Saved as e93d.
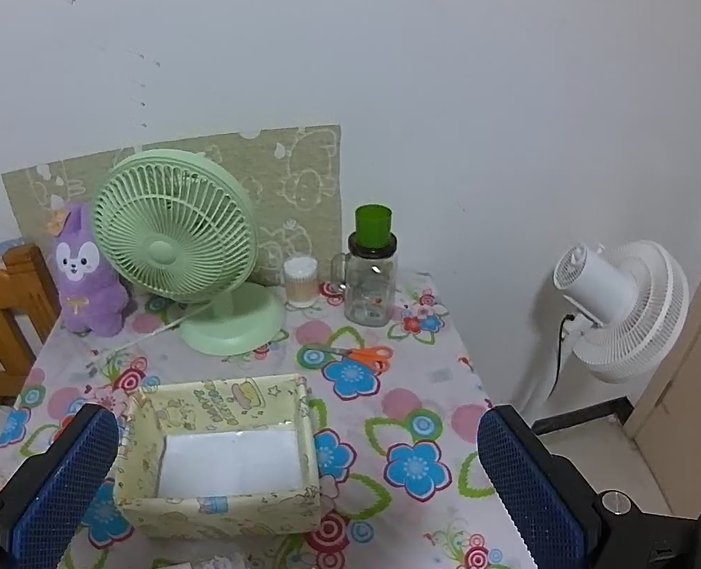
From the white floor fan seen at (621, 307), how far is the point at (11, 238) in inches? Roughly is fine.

45 in

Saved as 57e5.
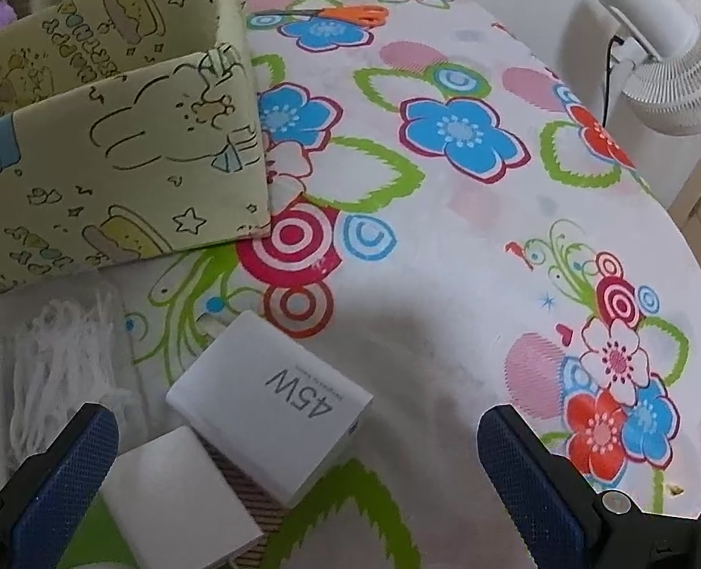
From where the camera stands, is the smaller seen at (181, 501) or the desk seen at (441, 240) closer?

the smaller

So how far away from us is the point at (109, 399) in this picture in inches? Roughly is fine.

6 in

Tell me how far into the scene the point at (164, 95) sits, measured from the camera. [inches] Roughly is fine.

5 in

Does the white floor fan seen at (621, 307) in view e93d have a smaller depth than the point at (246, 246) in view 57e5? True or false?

false

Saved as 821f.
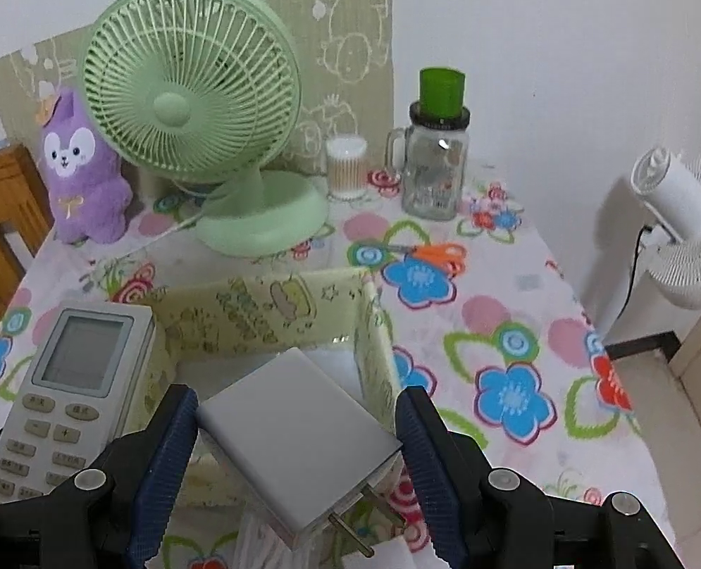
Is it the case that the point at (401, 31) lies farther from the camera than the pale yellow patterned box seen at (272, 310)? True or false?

true

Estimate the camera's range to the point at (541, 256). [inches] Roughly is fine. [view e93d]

34 in

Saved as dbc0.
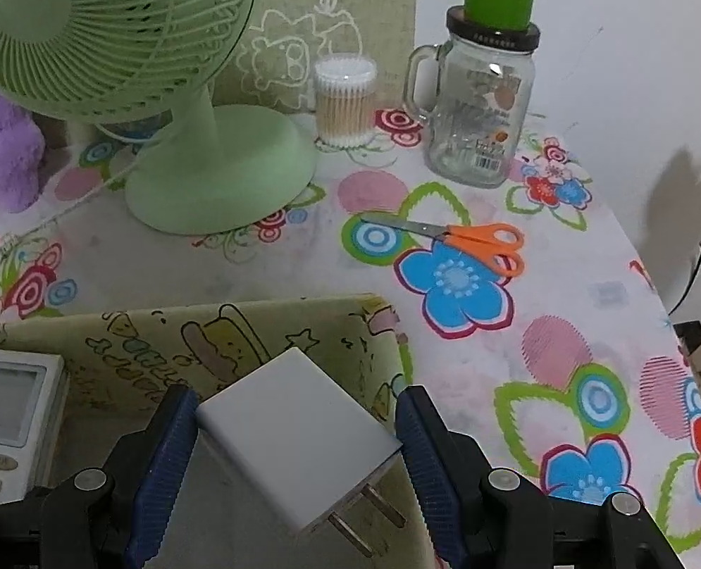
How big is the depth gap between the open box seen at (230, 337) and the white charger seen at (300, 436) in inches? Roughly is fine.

2 in

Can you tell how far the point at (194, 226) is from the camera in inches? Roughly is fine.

12 in

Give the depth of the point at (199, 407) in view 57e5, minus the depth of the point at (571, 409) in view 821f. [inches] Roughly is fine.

-9 in

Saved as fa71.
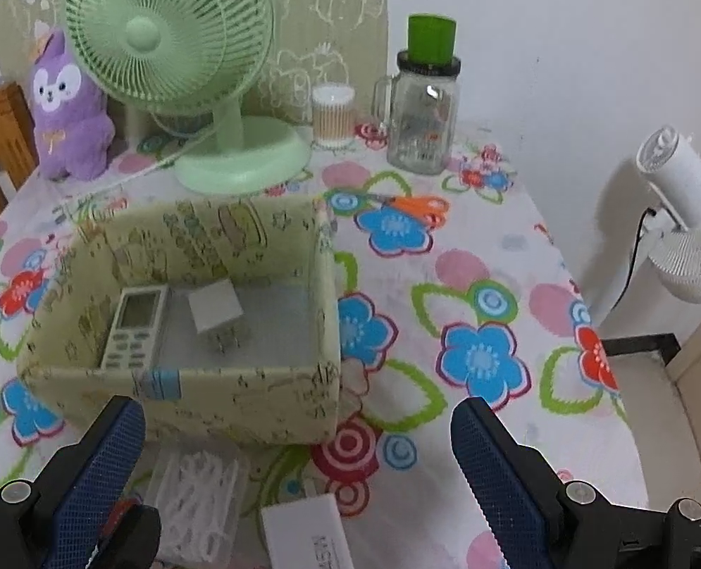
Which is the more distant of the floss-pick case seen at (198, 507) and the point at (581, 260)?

the point at (581, 260)

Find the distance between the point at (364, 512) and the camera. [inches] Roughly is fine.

10 in

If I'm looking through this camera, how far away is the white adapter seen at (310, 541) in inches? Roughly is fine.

9 in

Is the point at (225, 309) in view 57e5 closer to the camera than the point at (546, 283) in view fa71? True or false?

true

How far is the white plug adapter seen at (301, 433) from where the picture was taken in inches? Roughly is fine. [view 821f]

4 in

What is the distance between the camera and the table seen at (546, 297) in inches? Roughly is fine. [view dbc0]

11 in

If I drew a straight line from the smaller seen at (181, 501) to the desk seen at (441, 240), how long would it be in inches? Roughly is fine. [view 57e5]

6 in

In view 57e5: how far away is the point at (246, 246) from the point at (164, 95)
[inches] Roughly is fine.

3 in

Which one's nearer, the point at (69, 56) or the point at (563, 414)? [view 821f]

the point at (563, 414)

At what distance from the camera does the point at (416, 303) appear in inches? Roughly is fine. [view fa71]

15 in

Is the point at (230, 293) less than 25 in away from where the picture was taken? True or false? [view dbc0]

true

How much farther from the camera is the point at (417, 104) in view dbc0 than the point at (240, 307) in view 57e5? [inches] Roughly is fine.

8 in

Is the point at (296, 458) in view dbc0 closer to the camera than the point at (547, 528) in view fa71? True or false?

false

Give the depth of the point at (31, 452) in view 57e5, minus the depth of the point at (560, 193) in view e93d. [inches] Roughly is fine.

-26 in

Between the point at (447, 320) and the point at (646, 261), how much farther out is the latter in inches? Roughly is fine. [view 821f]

8 in

